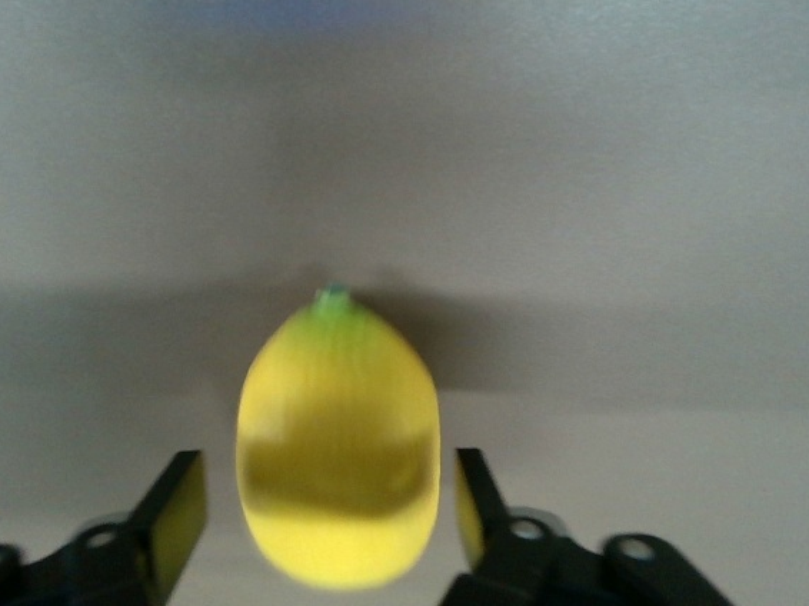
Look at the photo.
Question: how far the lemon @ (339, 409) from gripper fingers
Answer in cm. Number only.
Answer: 2

